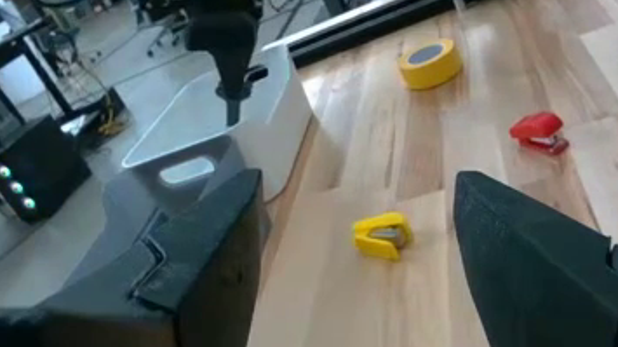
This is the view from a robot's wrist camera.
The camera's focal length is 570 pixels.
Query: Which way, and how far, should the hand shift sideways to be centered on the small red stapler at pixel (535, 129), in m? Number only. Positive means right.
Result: 0.144
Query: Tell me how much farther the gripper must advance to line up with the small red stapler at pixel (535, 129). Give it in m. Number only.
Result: 0.277
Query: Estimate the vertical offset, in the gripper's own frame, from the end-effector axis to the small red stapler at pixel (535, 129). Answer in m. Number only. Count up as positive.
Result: -0.096
